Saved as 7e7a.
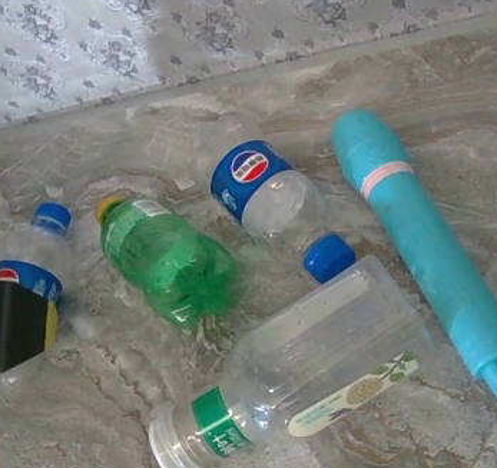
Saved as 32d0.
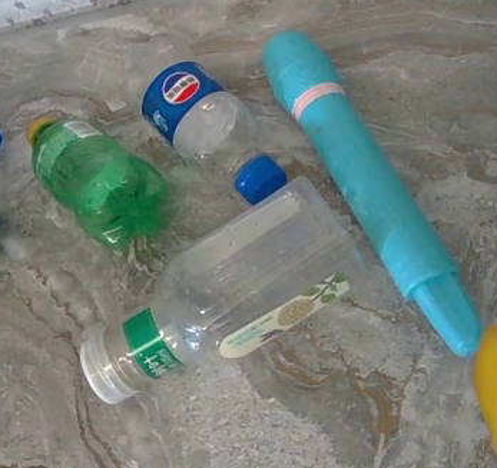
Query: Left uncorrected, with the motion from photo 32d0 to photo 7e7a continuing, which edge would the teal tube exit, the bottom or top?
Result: bottom
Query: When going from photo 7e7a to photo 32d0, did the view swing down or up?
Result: down
